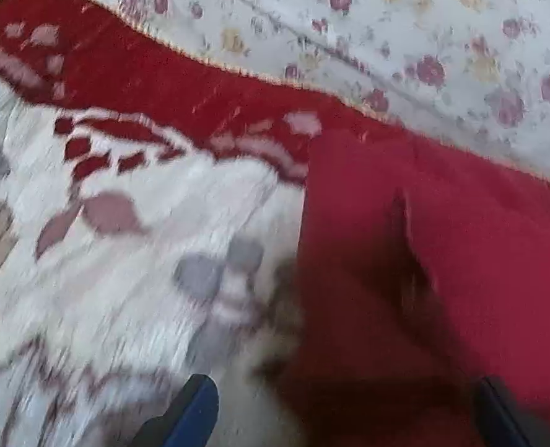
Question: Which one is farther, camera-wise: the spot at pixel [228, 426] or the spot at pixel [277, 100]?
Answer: spot at pixel [277, 100]

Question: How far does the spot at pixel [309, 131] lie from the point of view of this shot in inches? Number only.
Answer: 9.9

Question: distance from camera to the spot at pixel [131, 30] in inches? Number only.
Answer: 12.3

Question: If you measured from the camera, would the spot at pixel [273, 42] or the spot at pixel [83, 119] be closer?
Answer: spot at pixel [83, 119]

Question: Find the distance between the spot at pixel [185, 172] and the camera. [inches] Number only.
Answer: 9.0

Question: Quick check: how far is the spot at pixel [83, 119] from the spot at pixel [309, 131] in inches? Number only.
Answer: 7.0

